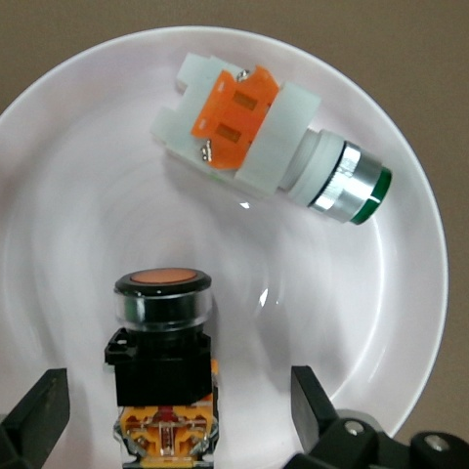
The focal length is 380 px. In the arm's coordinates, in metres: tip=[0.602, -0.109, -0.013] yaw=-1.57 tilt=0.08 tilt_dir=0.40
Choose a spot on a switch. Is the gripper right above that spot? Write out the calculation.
Switch: pixel (180, 405)
Spot straight below the gripper: (179, 373)
Offset right in the image ~ 0.003 m
Offset up in the image ~ 0.003 m
Image right, in the arm's axes = (cos(yaw), sin(yaw)) = (cos(-1.57), sin(-1.57)) = (0.001, -1.000)
Image up, in the arm's axes = (-sin(yaw), cos(yaw)) = (1.000, 0.001)
Move = offset right * image right + offset up * image up = 0.003 * (0.001, -1.000) + 0.003 * (1.000, 0.001) = (0.003, -0.003) m
Target = tip + move = (0.602, -0.109) + (0.003, -0.003) = (0.605, -0.112) m
Distance to move = sqrt(0.003**2 + (-0.003)**2) = 0.004 m
Lined up (within 0.02 m)? 0.004 < 0.02, so yes
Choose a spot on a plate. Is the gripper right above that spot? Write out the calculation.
Plate: pixel (37, 245)
Spot straight below the gripper: (179, 373)
Offset right in the image ~ -0.056 m
Offset up in the image ~ 0.056 m
Image right, in the arm's axes = (cos(yaw), sin(yaw)) = (cos(-1.57), sin(-1.57)) = (0.001, -1.000)
Image up, in the arm's axes = (-sin(yaw), cos(yaw)) = (1.000, 0.001)
Move = offset right * image right + offset up * image up = -0.056 * (0.001, -1.000) + 0.056 * (1.000, 0.001) = (0.056, 0.056) m
Target = tip + move = (0.602, -0.109) + (0.056, 0.056) = (0.658, -0.053) m
Distance to move = sqrt(0.056**2 + 0.056**2) = 0.079 m
Lined up (within 0.02 m)? 0.079 >= 0.02, so no
